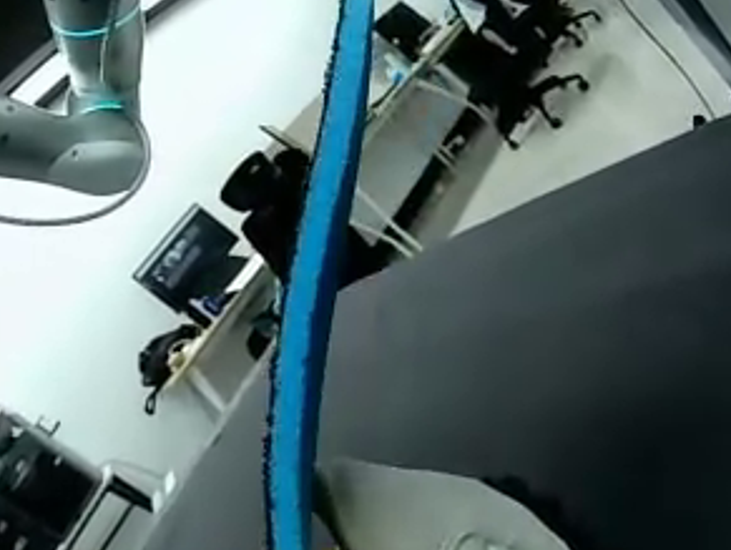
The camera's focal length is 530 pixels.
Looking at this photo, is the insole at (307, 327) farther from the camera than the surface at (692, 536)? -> No.
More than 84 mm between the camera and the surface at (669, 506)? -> Yes.
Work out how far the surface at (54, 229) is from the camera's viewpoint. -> 277.4 cm.
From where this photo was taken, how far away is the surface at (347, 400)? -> 47.5 cm.
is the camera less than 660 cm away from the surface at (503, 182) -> Yes.
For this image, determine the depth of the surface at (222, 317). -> 245.4 cm.
